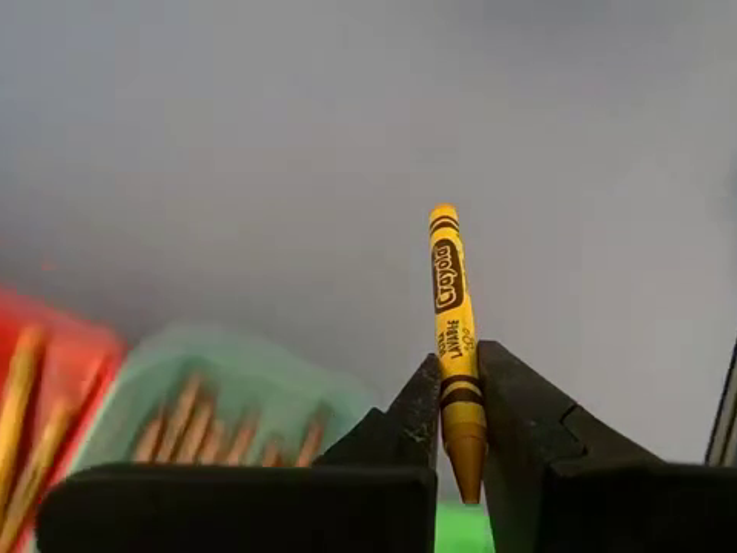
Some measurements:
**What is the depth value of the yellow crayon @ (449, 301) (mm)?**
~105 mm.

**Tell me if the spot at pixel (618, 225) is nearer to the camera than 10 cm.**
No.

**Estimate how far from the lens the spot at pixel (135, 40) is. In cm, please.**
~23.2 cm.

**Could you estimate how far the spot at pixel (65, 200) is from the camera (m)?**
~0.221 m.

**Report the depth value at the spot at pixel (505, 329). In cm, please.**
~27.4 cm.

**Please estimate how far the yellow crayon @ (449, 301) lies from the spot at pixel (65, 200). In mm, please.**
~193 mm.

